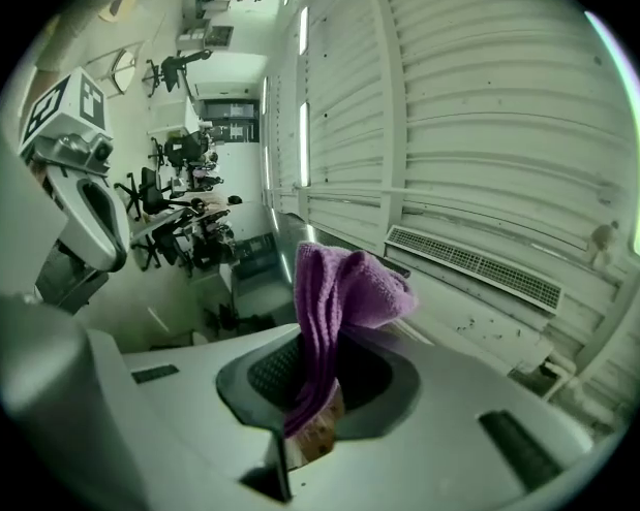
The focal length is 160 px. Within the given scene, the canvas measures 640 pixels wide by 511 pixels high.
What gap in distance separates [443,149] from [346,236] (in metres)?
1.535

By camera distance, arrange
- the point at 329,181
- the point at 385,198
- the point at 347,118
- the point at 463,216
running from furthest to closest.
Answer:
the point at 329,181, the point at 347,118, the point at 385,198, the point at 463,216

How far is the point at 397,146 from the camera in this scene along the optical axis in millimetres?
1034

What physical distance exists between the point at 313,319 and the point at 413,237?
1.193 metres

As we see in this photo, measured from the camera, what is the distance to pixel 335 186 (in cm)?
210.4

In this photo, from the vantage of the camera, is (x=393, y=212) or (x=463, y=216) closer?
(x=463, y=216)

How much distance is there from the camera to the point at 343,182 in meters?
1.943

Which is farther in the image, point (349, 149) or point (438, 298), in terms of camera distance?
point (349, 149)

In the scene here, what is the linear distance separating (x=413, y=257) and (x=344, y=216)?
1228 mm

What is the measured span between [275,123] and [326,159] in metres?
3.137

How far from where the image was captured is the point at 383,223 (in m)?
1.305

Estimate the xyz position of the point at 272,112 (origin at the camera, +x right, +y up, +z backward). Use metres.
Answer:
(-1.396, 4.124, -3.407)

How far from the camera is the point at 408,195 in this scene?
1212 mm

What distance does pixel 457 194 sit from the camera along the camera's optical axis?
86.2cm

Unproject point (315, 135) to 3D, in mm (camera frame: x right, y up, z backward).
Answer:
(-78, 2000, -2207)

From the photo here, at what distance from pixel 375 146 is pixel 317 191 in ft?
4.447

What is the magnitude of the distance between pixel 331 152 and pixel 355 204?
912 millimetres

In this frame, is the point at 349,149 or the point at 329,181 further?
the point at 329,181

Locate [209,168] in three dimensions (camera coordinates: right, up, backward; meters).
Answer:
(-3.150, 2.435, -3.533)

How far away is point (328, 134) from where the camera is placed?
6.367 ft

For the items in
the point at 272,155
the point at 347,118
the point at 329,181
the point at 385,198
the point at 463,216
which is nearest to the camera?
the point at 463,216

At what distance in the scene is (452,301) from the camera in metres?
0.783

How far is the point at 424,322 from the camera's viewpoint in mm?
984
